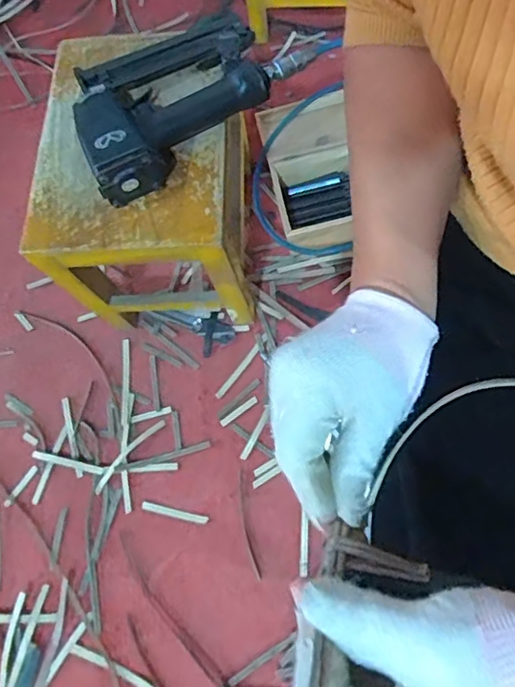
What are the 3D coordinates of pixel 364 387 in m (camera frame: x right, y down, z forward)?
(0.056, 0.021, 0.293)

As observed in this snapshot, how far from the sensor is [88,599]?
2.369 ft

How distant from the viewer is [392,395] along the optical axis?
11.90 inches

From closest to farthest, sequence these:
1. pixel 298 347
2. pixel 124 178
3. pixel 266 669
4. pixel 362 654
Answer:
pixel 362 654 → pixel 298 347 → pixel 124 178 → pixel 266 669

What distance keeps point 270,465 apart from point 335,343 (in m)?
0.47

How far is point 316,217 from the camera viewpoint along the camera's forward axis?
784mm

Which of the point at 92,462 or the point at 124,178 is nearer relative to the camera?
the point at 124,178

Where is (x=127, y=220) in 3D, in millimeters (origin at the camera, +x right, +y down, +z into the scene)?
(-125, -123, 537)

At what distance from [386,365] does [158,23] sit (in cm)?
92.0

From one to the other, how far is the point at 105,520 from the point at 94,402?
14.3cm

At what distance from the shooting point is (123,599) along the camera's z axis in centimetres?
71.5

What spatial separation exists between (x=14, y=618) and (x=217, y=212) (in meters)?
0.52

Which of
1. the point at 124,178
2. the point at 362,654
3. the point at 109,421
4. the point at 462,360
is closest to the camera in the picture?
the point at 362,654

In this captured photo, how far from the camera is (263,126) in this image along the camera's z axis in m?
0.82

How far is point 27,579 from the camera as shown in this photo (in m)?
0.73

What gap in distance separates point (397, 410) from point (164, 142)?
1.231 ft

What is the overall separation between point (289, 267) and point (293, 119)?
0.779 feet

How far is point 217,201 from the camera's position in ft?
1.74

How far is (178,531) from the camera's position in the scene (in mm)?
724

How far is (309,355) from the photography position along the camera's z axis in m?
0.29

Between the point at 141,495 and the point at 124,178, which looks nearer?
the point at 124,178

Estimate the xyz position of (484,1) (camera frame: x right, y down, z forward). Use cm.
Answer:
(7.4, -11.1, 15.8)

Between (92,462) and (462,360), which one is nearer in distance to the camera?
(462,360)
